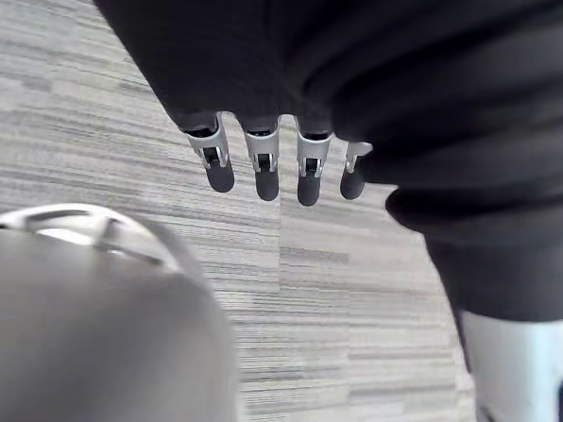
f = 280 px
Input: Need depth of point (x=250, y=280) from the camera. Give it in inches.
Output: 20.3
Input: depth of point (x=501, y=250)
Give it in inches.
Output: 2.3
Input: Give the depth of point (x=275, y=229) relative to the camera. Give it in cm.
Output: 55.7
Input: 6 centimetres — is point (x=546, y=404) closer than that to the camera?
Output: no
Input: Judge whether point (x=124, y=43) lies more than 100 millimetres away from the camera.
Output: no
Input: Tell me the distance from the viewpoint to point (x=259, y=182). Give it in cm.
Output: 17.4
